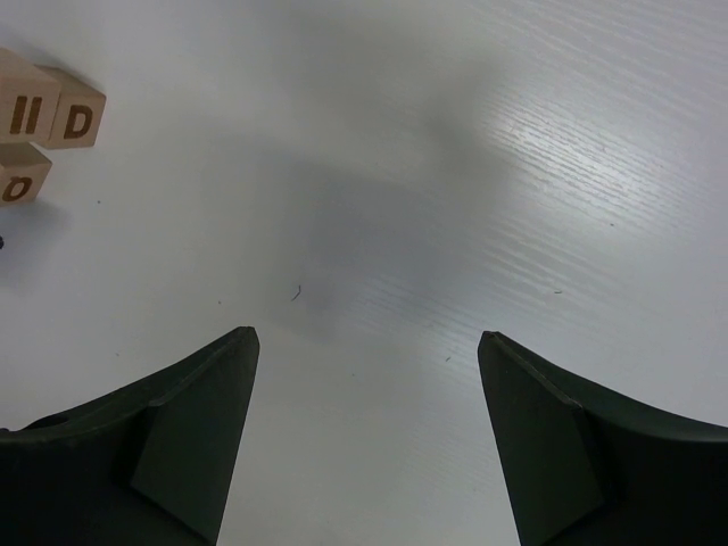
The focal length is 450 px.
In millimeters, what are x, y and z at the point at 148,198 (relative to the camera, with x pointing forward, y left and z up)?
(249, 125, 45)

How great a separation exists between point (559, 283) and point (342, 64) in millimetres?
148

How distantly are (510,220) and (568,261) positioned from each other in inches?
1.37

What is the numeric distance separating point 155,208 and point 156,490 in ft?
0.667

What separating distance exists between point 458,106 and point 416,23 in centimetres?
4.0

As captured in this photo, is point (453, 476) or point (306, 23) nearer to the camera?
point (306, 23)

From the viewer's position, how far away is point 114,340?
0.940ft

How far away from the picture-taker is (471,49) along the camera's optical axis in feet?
0.640

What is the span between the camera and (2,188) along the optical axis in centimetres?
23.5

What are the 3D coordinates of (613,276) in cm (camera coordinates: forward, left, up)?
(21.5, -11.7, 0.1)

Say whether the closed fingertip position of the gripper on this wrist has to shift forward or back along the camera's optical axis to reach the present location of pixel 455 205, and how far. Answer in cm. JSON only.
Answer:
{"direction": "forward", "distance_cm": 6.9}

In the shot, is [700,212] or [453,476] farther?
[453,476]

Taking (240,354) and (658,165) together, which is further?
(658,165)

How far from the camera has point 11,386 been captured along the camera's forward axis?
0.317 meters

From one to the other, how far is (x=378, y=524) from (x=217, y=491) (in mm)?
218

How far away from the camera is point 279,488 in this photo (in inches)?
11.88

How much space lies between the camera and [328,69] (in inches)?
8.22

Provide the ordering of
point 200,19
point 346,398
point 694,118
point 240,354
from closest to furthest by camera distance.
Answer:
point 240,354
point 694,118
point 200,19
point 346,398

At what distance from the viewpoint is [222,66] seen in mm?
217

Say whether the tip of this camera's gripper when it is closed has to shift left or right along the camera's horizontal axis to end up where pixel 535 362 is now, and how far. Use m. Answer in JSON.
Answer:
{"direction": "right", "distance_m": 0.043}

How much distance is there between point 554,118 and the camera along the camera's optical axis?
198 millimetres

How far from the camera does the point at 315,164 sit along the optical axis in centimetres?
22.5

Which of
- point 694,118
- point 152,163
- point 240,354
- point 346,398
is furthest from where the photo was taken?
point 346,398

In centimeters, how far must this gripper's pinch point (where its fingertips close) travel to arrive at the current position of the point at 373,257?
9.2

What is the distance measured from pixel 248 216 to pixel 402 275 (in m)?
0.088

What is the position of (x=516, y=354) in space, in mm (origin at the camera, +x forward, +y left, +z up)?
(117, -38, -20)

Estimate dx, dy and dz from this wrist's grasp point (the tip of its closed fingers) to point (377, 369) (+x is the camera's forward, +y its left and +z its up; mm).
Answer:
(108, -5, -30)
